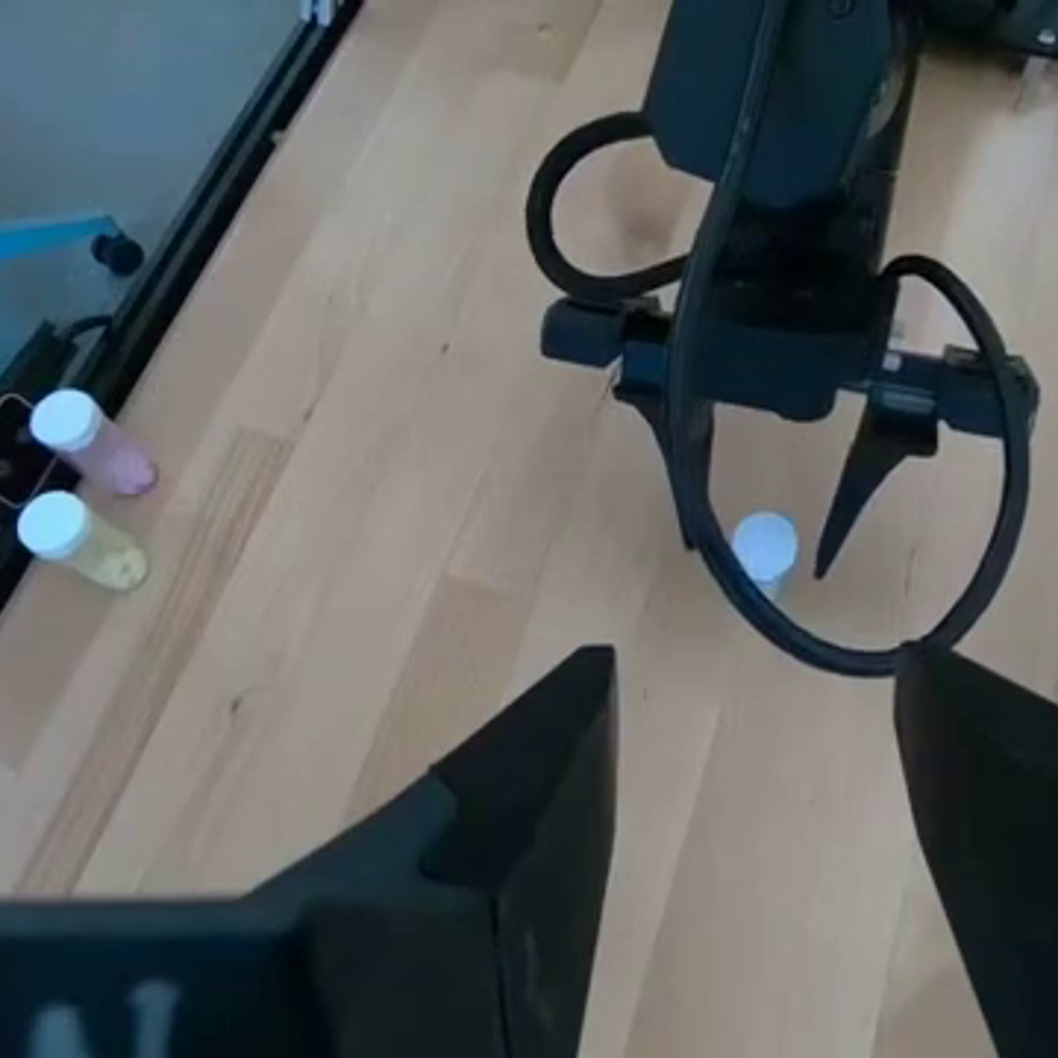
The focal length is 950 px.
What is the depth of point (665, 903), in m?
0.389
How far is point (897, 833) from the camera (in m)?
0.399
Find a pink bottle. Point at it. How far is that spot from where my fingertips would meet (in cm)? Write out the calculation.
Where the fingertips would meet: at (764, 676), depth ~ 10.9 cm
Pink bottle: at (72, 424), depth ~ 40.4 cm
Forward = object depth - fingertip depth = 40.4 - 10.9 = 29.5 cm
Right of the fingertips ~ -26.9 cm
Down from the fingertips ~ -5.7 cm
Distance = sqrt(forward**2 + right**2 + down**2) = sqrt(29.5**2 + (-26.9)**2 + (-5.7)**2) = 40.3 cm
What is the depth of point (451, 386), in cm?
48.0
